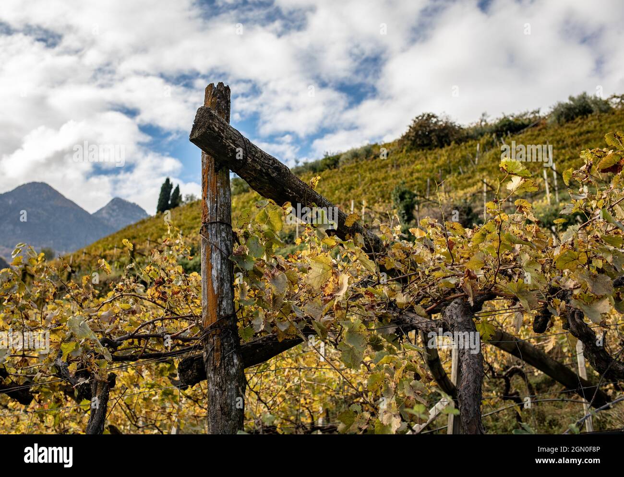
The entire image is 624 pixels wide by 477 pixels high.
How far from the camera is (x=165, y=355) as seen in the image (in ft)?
6.27

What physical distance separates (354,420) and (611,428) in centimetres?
520

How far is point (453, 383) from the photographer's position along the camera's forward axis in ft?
10.3

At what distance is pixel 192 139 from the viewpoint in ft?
4.95

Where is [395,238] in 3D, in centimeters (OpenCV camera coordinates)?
(44, 0, 204)

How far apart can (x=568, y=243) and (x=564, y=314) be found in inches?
10.5

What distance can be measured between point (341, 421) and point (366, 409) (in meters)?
3.07

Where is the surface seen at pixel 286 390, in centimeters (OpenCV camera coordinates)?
(-25, 149, 379)

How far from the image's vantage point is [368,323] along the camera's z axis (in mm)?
1643

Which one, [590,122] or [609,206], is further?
[590,122]

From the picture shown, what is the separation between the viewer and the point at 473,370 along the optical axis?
129 centimetres

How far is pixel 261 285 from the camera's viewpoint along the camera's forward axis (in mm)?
1593

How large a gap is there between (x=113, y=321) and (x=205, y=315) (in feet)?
2.25

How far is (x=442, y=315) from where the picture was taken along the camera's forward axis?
164 cm

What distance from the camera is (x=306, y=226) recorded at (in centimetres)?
211

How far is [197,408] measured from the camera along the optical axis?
3514 millimetres

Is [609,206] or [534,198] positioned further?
[534,198]

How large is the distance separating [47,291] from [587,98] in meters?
25.2

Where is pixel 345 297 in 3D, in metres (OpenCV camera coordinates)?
(0.12, 0.22, 1.45)

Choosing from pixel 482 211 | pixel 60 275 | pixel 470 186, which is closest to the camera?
pixel 60 275

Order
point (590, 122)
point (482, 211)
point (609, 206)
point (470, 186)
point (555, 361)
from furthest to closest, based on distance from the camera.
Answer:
point (590, 122)
point (470, 186)
point (482, 211)
point (555, 361)
point (609, 206)

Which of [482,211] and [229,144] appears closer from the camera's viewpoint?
[229,144]

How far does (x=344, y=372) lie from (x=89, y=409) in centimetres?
217
